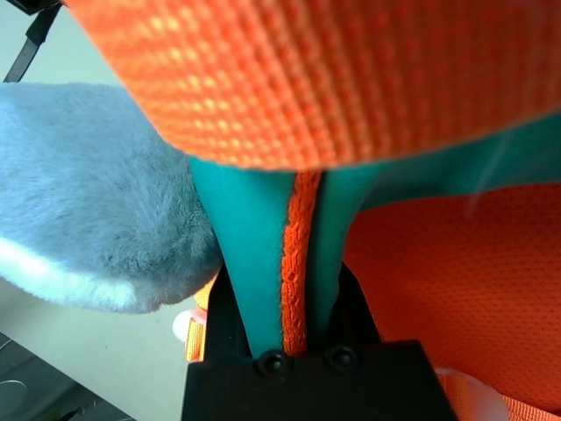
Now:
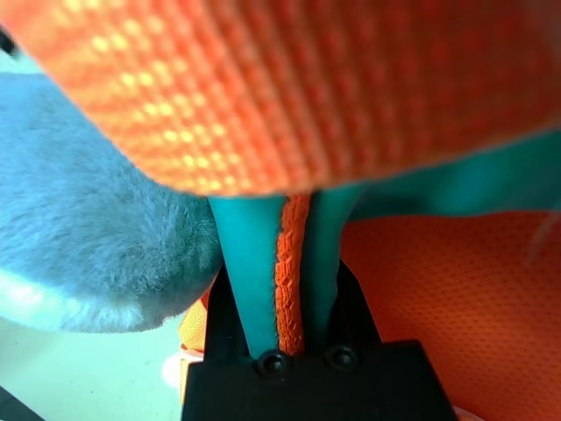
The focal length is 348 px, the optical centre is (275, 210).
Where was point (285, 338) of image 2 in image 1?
moved
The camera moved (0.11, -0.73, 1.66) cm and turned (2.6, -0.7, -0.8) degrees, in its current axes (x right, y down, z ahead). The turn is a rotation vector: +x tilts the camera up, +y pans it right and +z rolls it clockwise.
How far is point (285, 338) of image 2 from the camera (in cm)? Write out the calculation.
Same point in image 1: it moved, so can't triangulate
Depth by eye ≈ 7.6 cm
